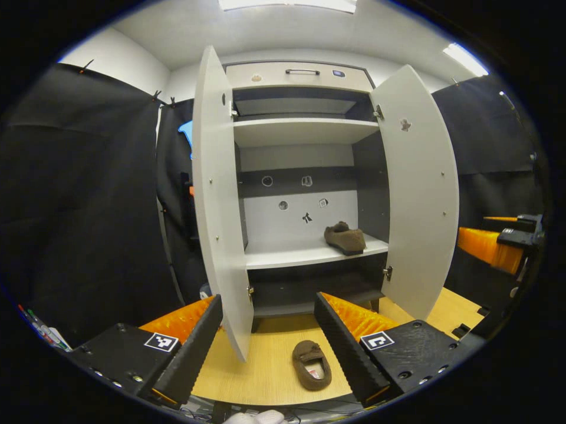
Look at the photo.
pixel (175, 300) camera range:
107 cm
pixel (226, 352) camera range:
44 cm
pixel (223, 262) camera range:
31 cm
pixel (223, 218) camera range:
35 cm
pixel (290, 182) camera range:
81 cm
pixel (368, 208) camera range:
74 cm
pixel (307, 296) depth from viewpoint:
63 cm
